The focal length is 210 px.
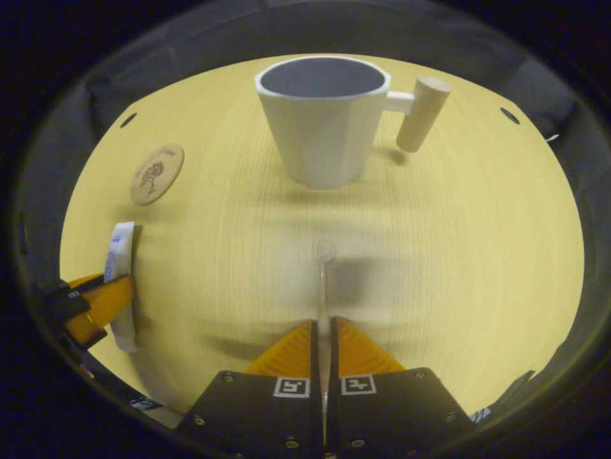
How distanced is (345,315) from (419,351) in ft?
0.273

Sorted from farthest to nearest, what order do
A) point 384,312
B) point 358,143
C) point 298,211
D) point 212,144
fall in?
point 212,144 > point 298,211 > point 384,312 > point 358,143

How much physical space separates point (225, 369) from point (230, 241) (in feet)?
0.465

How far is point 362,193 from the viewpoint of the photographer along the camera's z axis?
7.31 inches

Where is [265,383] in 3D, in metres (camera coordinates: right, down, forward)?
(-0.019, 0.074, 0.065)

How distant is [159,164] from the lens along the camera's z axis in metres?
0.228

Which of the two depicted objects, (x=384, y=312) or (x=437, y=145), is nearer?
(x=384, y=312)

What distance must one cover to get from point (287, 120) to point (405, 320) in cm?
18.8

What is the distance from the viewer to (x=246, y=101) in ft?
0.831

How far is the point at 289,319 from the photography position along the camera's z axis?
157 mm

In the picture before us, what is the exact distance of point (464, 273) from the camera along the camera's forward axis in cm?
15.2

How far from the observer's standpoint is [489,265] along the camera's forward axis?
0.151 meters

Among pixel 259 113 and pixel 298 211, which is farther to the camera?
pixel 259 113

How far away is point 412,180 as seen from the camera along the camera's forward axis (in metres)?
0.187

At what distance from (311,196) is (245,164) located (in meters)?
0.085

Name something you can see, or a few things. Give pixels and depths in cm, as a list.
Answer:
- wooden peg handle (424, 115): 11.0 cm
- light wood-grain counter (461, 255): 15.8 cm
- pale slim toothbrush (323, 280): 16.4 cm

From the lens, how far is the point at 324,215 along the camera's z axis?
0.597 feet

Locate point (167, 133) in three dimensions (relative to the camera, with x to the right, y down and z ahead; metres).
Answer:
(-0.228, -0.185, 0.254)
